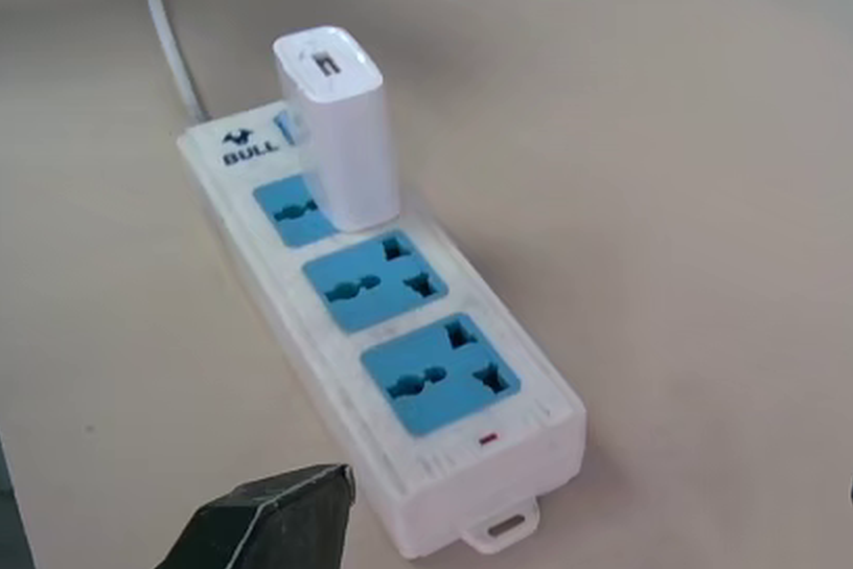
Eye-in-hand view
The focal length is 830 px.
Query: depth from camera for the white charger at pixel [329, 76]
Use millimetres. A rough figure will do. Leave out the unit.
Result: 227
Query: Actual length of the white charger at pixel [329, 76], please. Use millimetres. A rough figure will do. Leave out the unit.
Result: 58
